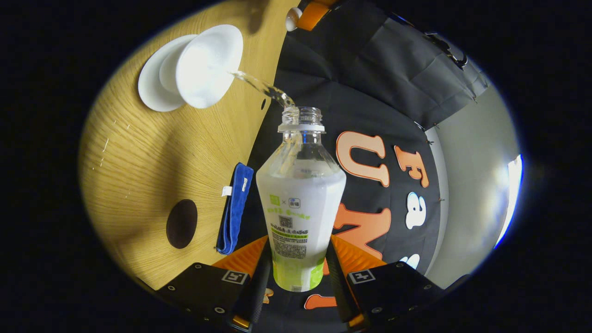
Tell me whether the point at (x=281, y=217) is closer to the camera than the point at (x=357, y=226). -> yes
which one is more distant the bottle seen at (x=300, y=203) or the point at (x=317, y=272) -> Looks like the point at (x=317, y=272).
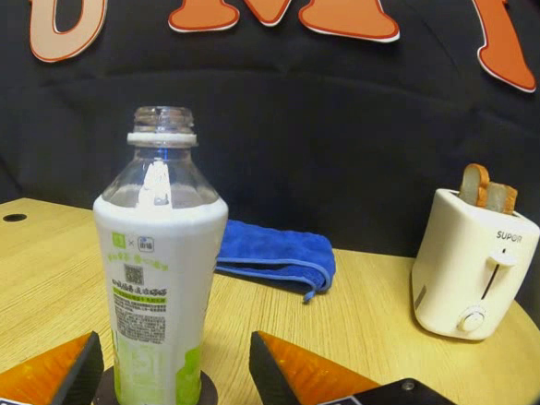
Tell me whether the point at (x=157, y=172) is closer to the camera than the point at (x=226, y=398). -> yes
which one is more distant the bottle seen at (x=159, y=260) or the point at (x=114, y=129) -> Looks like the point at (x=114, y=129).
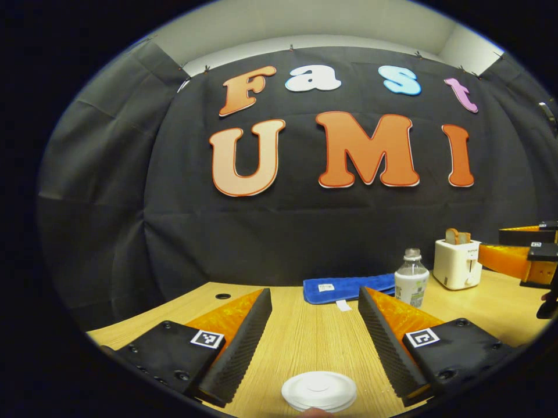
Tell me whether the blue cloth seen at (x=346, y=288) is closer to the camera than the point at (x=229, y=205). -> yes
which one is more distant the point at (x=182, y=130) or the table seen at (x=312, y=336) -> Looks like the point at (x=182, y=130).
